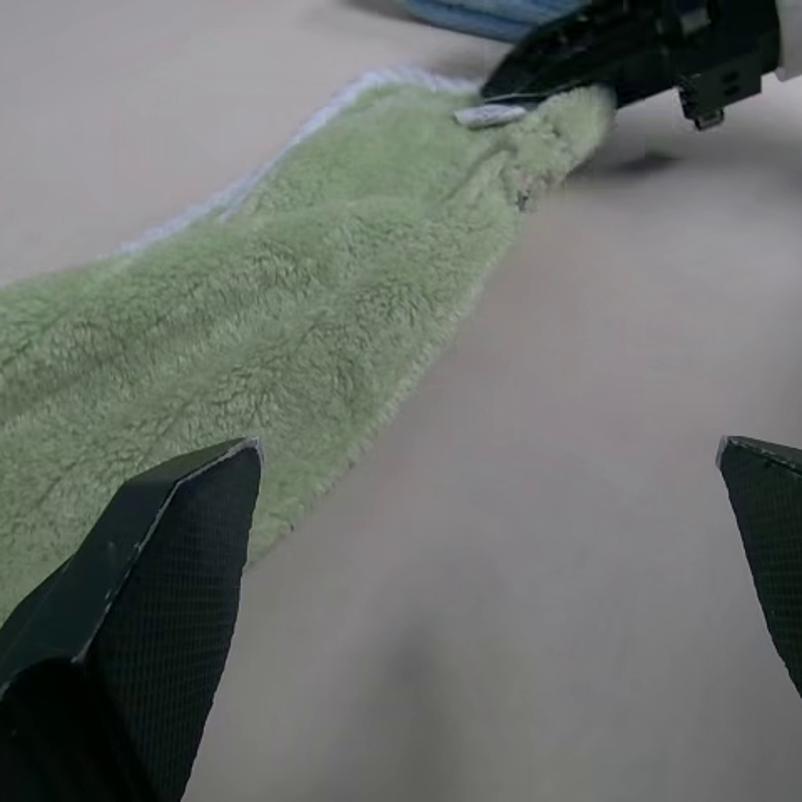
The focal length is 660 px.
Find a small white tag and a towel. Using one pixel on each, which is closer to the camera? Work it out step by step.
Small white tag: pixel (488, 116), depth ≈ 24.3 cm
Towel: pixel (276, 316), depth ≈ 17.0 cm
Comparison: 17.0 < 24.3
Closer to the camera: towel
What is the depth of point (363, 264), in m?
0.18
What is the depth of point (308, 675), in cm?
13.3
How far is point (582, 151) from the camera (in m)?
0.23
